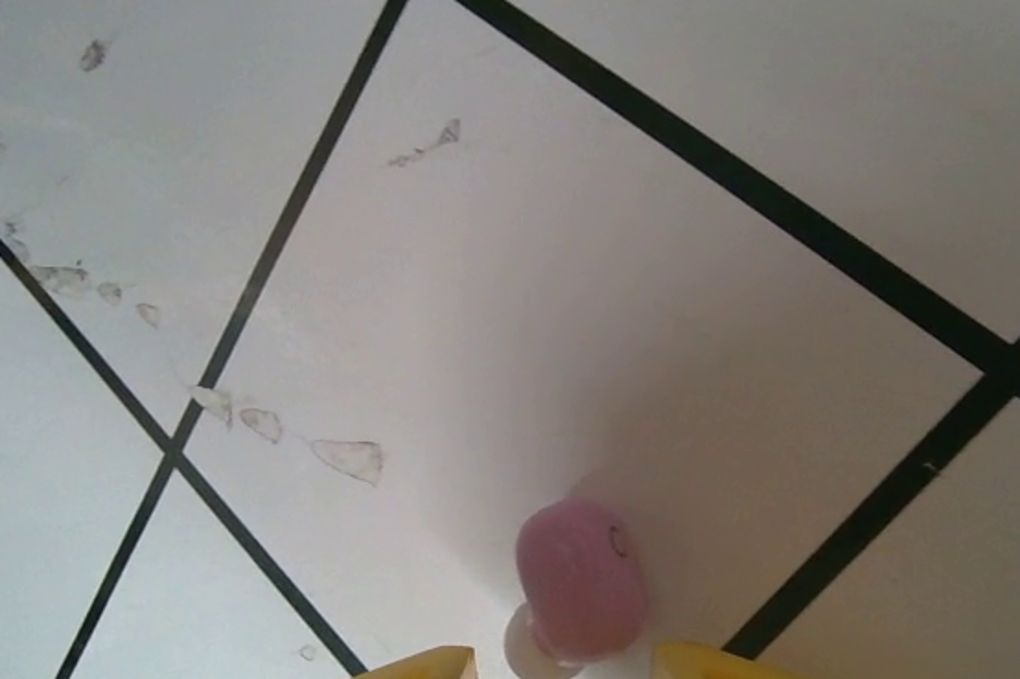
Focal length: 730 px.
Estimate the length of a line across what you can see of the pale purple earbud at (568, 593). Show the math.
True size: about 1.8 cm
Endpoints: (521, 587), (649, 604)
Size in the image = sqrt((649 - 521)^2 + (604 - 587)^2) = 129 px
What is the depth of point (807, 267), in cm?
8.8
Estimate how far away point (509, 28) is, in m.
0.10
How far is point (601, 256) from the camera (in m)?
0.10
